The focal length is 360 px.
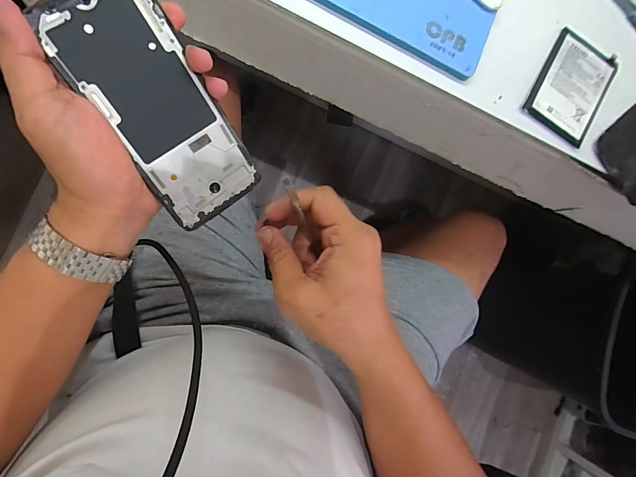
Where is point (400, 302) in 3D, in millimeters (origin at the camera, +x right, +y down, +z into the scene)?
(111, 87, 507)

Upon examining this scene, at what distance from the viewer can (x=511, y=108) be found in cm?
32.3

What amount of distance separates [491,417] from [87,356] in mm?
1206

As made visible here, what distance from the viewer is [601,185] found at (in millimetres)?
363

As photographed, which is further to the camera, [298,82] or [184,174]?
[298,82]

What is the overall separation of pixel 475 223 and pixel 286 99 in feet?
2.18

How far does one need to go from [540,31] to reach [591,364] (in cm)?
67.7

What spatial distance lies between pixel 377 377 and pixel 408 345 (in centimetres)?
22.2

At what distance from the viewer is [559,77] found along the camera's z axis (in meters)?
0.33

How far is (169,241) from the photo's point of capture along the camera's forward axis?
40.5 centimetres

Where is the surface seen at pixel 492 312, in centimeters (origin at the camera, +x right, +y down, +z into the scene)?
(51.0, 21.5, 110.8)

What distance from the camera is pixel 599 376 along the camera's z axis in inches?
28.55

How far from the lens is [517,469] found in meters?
1.27

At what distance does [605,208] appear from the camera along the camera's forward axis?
40.4 cm

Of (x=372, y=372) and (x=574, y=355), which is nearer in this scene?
(x=372, y=372)

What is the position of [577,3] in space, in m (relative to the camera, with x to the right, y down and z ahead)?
(0.242, -0.220, 0.343)

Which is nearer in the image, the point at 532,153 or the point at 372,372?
the point at 372,372

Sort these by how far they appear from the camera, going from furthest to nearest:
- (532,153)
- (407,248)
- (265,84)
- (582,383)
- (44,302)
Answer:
1. (265,84)
2. (582,383)
3. (407,248)
4. (532,153)
5. (44,302)

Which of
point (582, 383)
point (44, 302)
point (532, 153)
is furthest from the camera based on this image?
point (582, 383)

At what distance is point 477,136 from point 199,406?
1.141 feet

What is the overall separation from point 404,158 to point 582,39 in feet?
2.56

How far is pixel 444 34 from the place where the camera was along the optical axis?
11.88 inches

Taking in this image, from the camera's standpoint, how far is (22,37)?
7.29 inches
